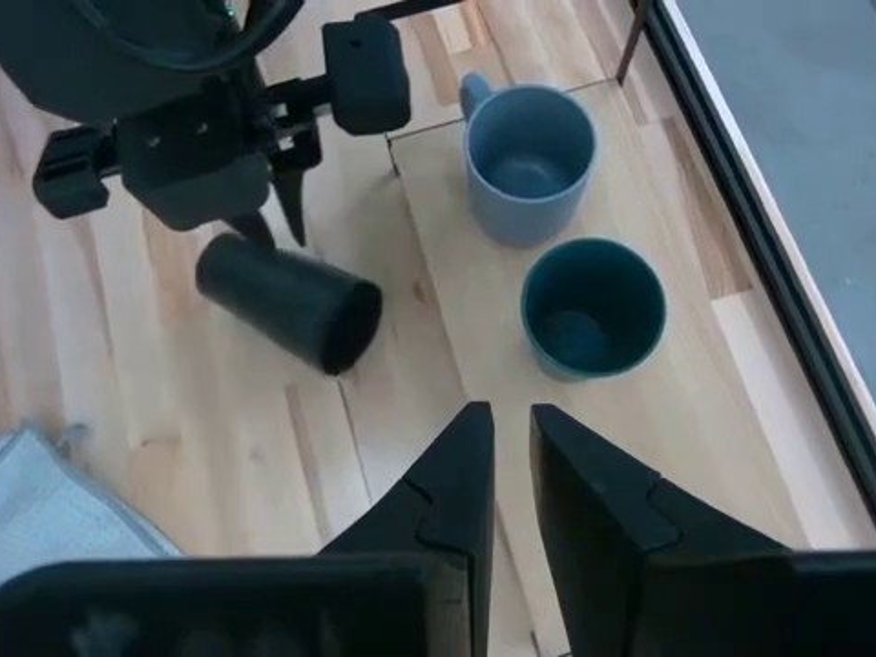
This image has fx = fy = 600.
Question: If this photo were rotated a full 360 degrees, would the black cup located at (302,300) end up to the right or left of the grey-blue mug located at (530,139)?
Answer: left

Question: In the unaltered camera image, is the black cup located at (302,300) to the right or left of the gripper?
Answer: left

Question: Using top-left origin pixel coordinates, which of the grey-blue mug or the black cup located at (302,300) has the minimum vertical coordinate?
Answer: the grey-blue mug

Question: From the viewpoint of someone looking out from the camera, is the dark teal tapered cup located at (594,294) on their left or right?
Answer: right

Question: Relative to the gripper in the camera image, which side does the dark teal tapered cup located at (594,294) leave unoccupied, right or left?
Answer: left

